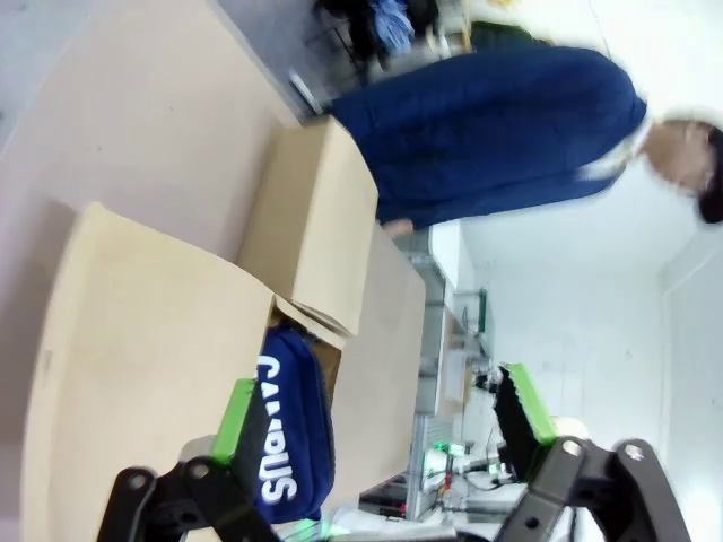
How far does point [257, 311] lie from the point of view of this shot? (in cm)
Point [257, 311] is at a depth of 36.0 centimetres.

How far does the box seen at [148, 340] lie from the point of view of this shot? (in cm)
The box seen at [148, 340] is at a depth of 27.1 centimetres.

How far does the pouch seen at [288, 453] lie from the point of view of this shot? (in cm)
The pouch seen at [288, 453] is at a depth of 39.4 centimetres.

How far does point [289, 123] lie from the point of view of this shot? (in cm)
Point [289, 123] is at a depth of 54.6 centimetres.

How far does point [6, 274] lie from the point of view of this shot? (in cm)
Point [6, 274] is at a depth of 21.0 centimetres.

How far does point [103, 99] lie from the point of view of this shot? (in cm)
Point [103, 99] is at a depth of 27.6 centimetres.

